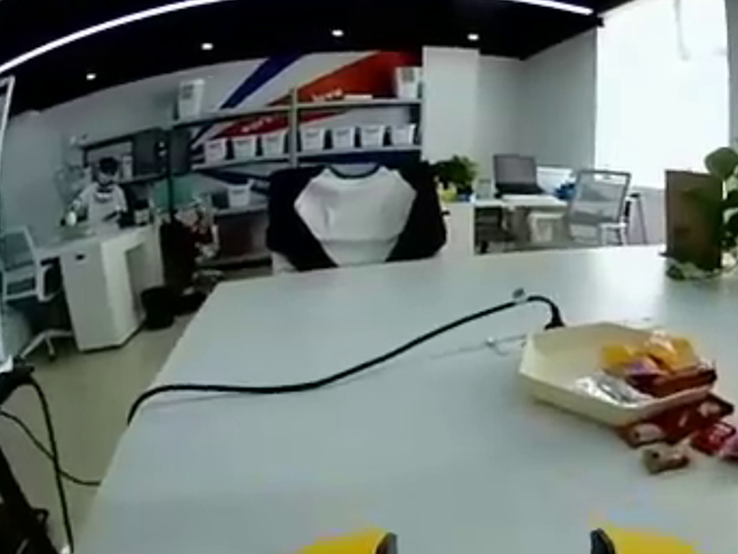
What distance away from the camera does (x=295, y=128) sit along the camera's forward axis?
466.3 cm

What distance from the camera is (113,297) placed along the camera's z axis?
9.388 feet

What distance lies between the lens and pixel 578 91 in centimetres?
392.5

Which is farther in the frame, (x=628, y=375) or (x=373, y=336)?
(x=373, y=336)

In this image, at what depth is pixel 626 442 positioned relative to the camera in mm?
317

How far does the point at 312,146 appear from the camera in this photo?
473.1 centimetres

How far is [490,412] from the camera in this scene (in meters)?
0.400

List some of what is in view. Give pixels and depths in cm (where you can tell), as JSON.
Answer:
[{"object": "black cable", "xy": [336, 377]}, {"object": "cream tray", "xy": [555, 379]}, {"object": "white table", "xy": [399, 468], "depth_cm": 33.4}]

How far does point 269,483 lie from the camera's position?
32.9 cm

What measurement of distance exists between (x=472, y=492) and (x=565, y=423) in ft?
0.419

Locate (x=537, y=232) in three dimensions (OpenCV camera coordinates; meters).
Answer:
(1.100, -0.309, 2.859)

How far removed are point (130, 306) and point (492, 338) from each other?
3.272 m

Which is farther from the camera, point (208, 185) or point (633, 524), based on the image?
point (208, 185)

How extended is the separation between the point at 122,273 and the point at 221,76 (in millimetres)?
2779

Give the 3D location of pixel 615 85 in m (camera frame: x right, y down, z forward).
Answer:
(2.050, -1.796, 3.380)

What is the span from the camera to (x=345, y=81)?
486.2 cm

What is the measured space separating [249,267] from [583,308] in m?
4.310

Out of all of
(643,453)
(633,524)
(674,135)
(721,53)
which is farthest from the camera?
(674,135)
